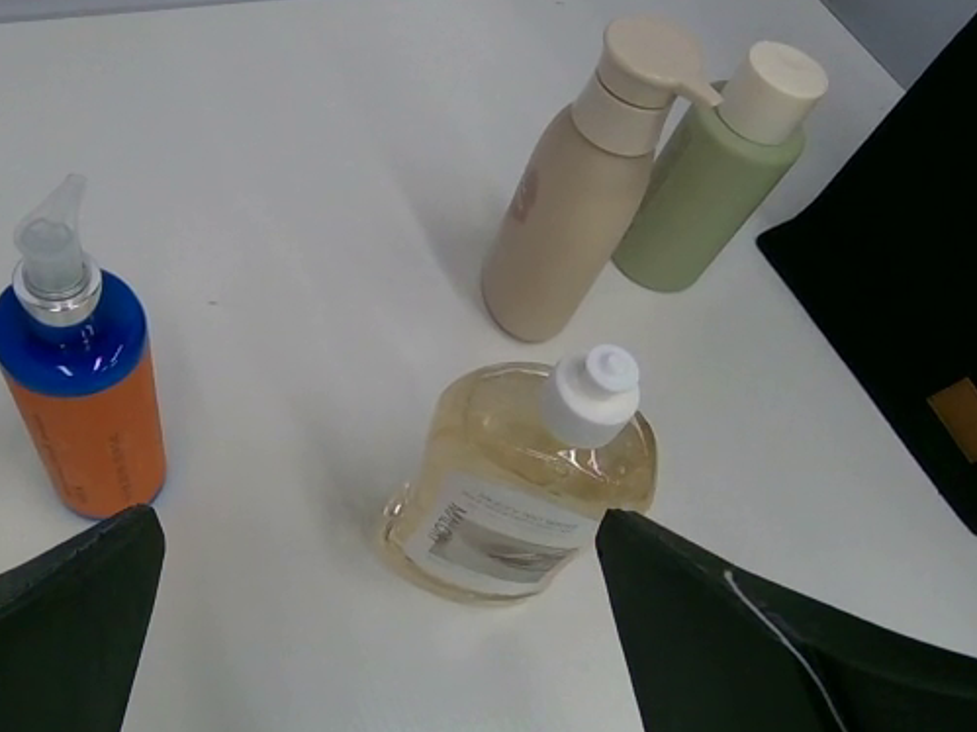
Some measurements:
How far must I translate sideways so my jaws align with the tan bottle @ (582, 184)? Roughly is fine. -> Right: 97 mm
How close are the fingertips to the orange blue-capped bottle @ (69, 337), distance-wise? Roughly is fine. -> Approximately 169 mm
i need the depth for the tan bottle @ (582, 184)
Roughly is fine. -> Approximately 386 mm
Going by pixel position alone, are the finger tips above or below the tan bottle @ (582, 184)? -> Below
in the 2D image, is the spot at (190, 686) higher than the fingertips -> No
